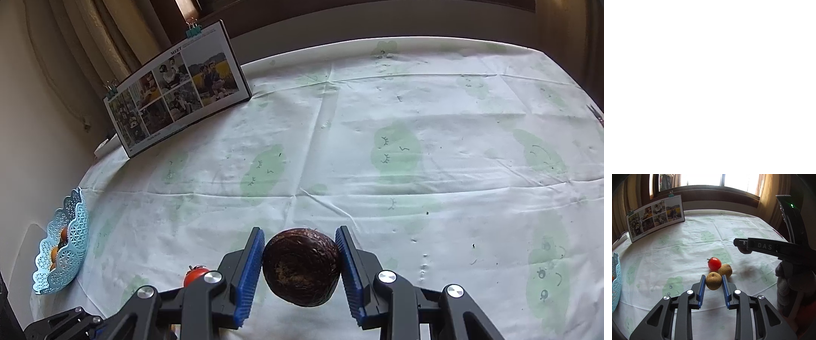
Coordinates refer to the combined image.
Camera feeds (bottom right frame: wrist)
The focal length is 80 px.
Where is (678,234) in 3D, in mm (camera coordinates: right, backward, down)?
(-121, -248, -82)

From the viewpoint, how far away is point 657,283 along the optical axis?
5.01 inches

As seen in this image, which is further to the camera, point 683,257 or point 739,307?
point 683,257

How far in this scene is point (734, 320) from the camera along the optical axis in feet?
0.320

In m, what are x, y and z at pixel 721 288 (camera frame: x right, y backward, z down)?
(0.015, -0.140, 0.057)

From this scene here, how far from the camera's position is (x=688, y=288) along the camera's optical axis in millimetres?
132

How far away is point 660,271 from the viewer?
14.7 centimetres

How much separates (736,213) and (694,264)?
0.460 metres

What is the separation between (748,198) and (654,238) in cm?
93.2

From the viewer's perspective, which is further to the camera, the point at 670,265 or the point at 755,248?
the point at 670,265

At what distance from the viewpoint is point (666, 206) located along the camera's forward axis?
0.807ft

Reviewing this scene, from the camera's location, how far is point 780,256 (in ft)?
0.227

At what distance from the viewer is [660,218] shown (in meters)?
0.259

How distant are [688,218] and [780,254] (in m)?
0.403

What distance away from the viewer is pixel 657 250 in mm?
190

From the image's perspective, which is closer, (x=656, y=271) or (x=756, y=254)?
(x=656, y=271)

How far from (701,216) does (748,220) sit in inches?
11.41
